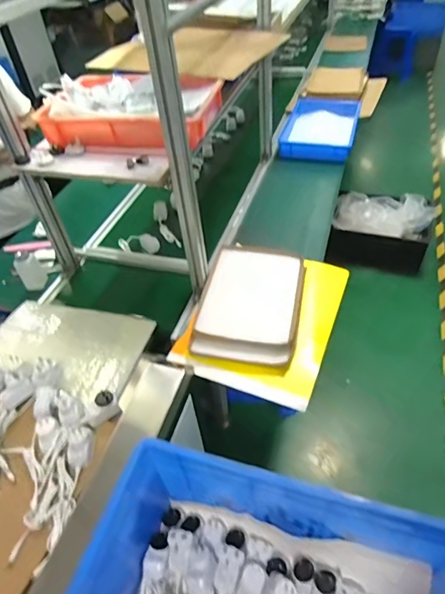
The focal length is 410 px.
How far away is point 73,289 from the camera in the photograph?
139.2 cm

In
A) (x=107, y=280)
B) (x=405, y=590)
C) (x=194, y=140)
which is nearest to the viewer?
(x=405, y=590)

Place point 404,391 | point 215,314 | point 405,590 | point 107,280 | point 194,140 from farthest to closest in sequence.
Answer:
point 404,391, point 107,280, point 215,314, point 194,140, point 405,590

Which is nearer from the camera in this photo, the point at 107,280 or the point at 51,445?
the point at 51,445

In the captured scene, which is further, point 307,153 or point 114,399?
point 307,153

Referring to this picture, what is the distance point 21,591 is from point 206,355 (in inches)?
21.90

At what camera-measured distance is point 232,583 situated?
28.74 inches

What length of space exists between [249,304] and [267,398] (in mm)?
274

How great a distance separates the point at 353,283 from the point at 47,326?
1.48m

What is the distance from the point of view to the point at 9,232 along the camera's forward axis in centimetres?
148.5

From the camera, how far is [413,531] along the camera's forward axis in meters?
0.62

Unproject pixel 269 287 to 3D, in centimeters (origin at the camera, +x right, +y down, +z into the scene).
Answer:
(13.0, -2.7, 114.6)

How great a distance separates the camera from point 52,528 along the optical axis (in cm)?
71.8

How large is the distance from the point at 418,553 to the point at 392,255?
1.67 m

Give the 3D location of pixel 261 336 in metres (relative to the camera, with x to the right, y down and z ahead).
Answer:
(0.096, 0.098, 1.016)

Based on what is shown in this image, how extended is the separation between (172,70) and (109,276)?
795 millimetres

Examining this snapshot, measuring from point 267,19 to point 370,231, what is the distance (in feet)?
4.00

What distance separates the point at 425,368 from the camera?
1916 mm

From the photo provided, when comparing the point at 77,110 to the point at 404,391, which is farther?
the point at 404,391

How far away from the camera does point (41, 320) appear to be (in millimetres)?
1136

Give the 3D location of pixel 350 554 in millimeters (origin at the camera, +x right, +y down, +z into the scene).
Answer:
(241, 483, 774)

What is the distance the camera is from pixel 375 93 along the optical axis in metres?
2.21

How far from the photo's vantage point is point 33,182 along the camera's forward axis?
1.05 metres
